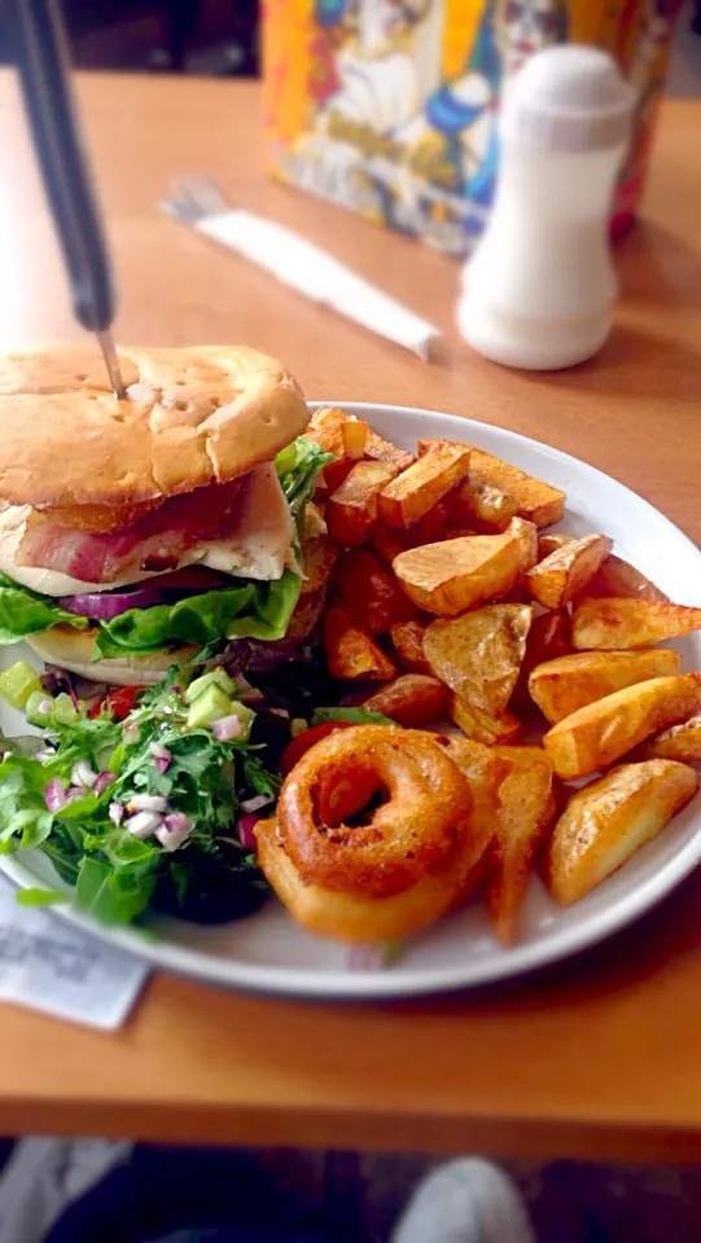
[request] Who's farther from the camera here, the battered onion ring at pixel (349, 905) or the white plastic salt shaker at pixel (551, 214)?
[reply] the white plastic salt shaker
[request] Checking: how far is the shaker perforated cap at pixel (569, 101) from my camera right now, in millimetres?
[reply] approx. 681 millimetres
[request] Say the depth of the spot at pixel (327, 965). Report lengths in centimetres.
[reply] approx. 49.3 centimetres
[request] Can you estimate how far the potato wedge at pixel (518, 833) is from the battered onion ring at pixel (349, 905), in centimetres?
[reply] approx. 6.2 centimetres
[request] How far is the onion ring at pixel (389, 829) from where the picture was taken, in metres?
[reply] approx. 0.494 metres
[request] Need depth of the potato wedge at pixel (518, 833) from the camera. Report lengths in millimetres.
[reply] approx. 514 millimetres
